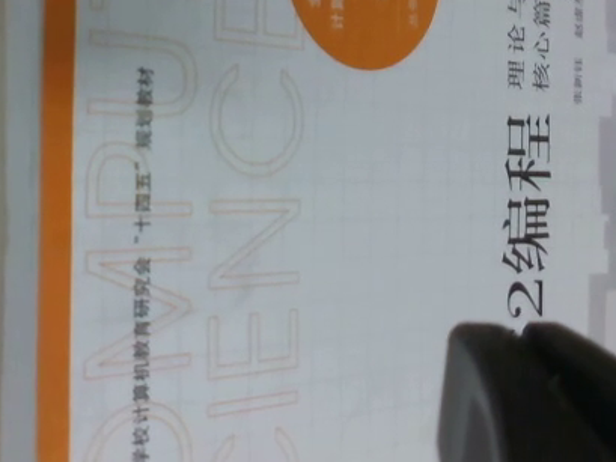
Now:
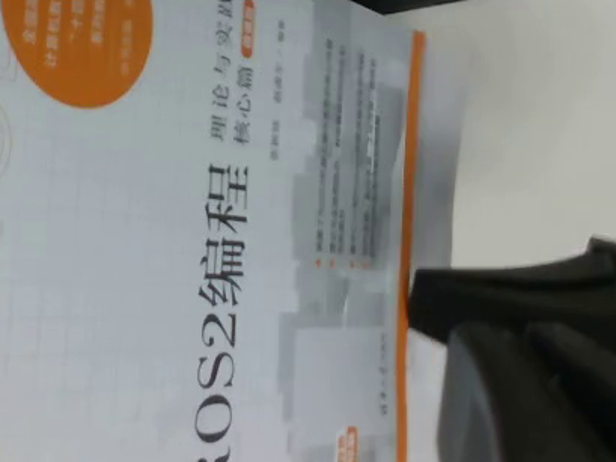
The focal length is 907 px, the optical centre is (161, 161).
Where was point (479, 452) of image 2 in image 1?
on the gripper
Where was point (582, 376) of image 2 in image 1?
on the gripper
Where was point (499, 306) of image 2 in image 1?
out of view
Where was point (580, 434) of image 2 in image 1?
on the gripper
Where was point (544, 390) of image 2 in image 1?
on the gripper
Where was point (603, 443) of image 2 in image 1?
on the gripper
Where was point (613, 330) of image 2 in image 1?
out of view
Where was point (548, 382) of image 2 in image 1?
on the gripper
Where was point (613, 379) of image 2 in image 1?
on the gripper
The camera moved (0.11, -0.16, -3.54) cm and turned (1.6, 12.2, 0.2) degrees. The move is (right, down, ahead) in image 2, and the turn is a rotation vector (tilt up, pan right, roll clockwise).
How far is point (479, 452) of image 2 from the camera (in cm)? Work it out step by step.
Match in image 1: it moves with the camera, so can't triangulate
Depth ≈ 9.7 cm
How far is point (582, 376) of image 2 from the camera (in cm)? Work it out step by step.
Match in image 1: it moves with the camera, so can't triangulate
Depth ≈ 9.4 cm
